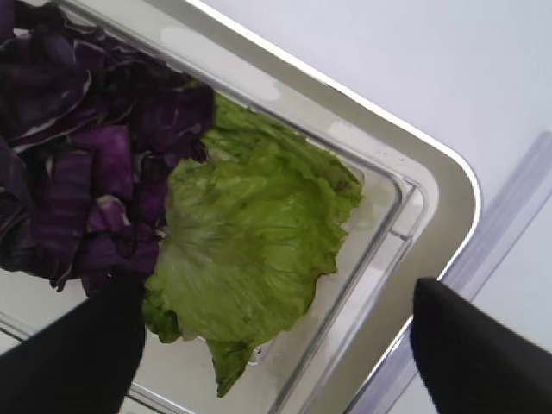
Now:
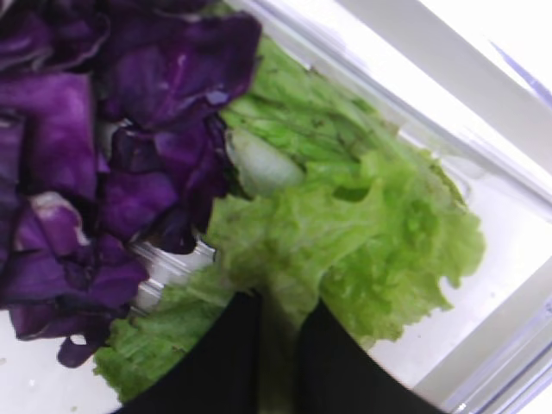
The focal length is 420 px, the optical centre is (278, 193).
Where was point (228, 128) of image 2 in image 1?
[206, 147]
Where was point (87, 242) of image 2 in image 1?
[129, 224]
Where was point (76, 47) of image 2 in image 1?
[119, 111]
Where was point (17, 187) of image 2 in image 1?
[90, 190]
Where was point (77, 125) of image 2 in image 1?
[121, 154]
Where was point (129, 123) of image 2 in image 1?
[150, 152]
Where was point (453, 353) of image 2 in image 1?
[379, 293]
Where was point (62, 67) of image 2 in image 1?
[112, 122]
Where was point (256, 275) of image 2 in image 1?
moved
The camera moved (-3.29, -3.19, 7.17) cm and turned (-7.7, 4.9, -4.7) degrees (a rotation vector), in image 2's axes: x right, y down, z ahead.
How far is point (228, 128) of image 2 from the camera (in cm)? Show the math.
Match in image 1: (206, 147)
Lens distortion: small
With the camera's turn undone = (206, 147) rotated by (7.7, -4.9, 4.7) degrees = (173, 80)
Shift in x = 173 − 228 = -55 px
Pixels from centre = 173 − 278 = -105 px
Depth = (focal length × move right − pixels from centre × move ahead) / shift = (420 × (-3.29) − (-105) × 7.17) / (-55) = (-1381.8 − (-752.85)) / (-55) = -628.95 / (-55) = 11.4 cm
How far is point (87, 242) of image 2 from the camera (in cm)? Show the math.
Match in image 1: (129, 224)
Lens distortion: small
With the camera's turn undone = (129, 224) rotated by (7.7, -4.9, 4.7) degrees = (87, 153)
Shift in y = 153 − 242 = -89 px
Pixels from centre = 153 − 193 = -40 px
Depth = (focal length × move down − pixels from centre × move ahead) / shift = (420 × (-3.19) − (-40) × 7.17) / (-89) = (-1339.8 − (-286.8)) / (-89) = -1053 / (-89) = 11.8 cm
